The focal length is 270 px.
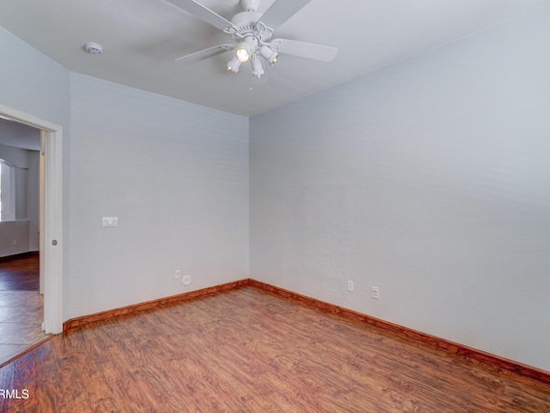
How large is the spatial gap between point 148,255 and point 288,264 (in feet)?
6.19

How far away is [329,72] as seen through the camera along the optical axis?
2.95 meters

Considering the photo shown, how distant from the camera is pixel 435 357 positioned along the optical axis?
240 cm

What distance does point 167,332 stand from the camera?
2810 millimetres

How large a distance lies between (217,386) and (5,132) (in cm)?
618

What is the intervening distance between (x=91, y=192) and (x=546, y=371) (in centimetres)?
440

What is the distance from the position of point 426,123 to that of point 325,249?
1.77 m

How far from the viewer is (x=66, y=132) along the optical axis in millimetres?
2793

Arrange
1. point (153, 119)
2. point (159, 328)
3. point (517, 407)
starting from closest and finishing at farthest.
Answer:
point (517, 407), point (159, 328), point (153, 119)

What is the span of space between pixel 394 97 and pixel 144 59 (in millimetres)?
2541

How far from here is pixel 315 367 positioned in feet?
7.36

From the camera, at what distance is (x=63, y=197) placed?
2.74m

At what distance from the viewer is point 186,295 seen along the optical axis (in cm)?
377

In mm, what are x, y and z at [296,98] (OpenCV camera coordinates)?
(283, -1464, 3677)

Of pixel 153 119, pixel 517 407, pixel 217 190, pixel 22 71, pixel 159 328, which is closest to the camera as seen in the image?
pixel 517 407

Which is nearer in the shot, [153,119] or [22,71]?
[22,71]

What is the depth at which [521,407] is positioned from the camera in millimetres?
1833

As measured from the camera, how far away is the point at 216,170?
4.11 metres

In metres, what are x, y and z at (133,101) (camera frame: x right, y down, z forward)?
(-1.74, -1.30, 3.30)

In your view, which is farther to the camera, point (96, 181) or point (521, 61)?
point (96, 181)

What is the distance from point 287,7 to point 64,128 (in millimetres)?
2599

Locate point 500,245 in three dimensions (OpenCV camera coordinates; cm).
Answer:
(183, 31, 225)

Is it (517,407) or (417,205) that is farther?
(417,205)
